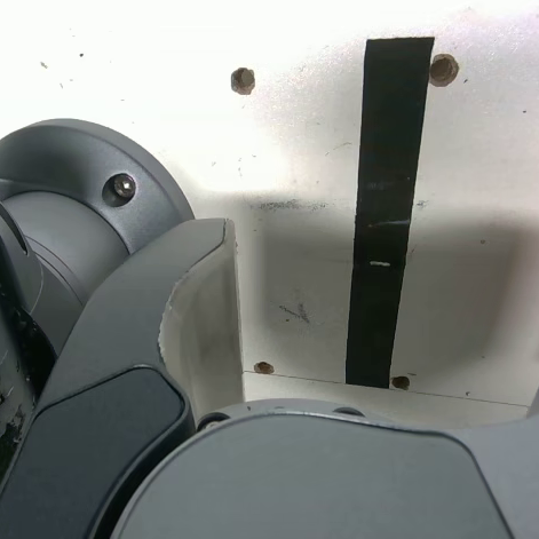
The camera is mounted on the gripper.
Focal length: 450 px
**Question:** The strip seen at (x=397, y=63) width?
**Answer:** 0.019 m

